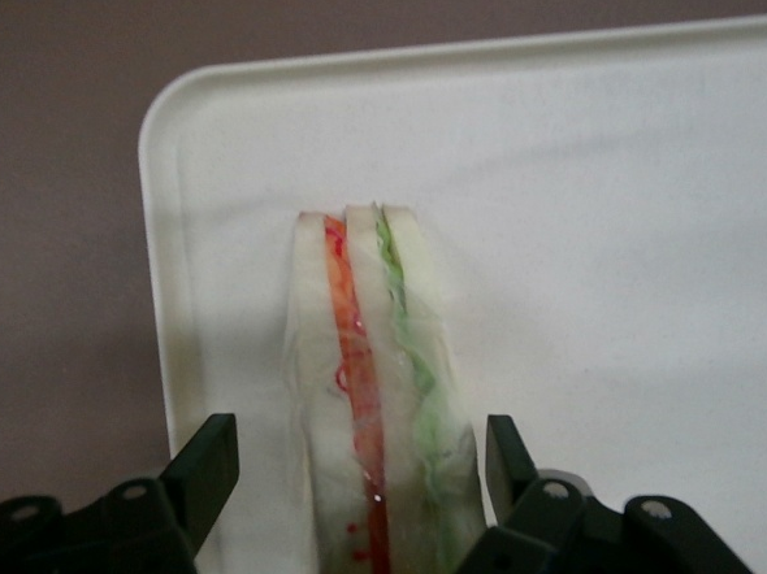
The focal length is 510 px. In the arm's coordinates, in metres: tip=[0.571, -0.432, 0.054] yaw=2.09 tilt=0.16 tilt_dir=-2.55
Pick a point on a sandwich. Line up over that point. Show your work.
Sandwich: pixel (380, 394)
Spot straight below the gripper: (365, 430)
Offset right in the picture ≈ 0.006 m
Offset up in the picture ≈ 0.015 m
Picture right, in the arm's axes = (cos(yaw), sin(yaw)) = (cos(2.09), sin(2.09)) = (-0.496, 0.868)
Picture up, in the arm's axes = (-sin(yaw), cos(yaw)) = (-0.868, -0.496)
Move = offset right * picture right + offset up * picture up = 0.006 * (-0.496, 0.868) + 0.015 * (-0.868, -0.496) = (-0.016, -0.002) m
Target = tip + move = (0.571, -0.432) + (-0.016, -0.002) = (0.555, -0.434) m
Distance to move = sqrt((-0.016)^2 + (-0.002)^2) = 0.016 m
Lined up already (within 0.02 m)? 0.016 < 0.02, so yes
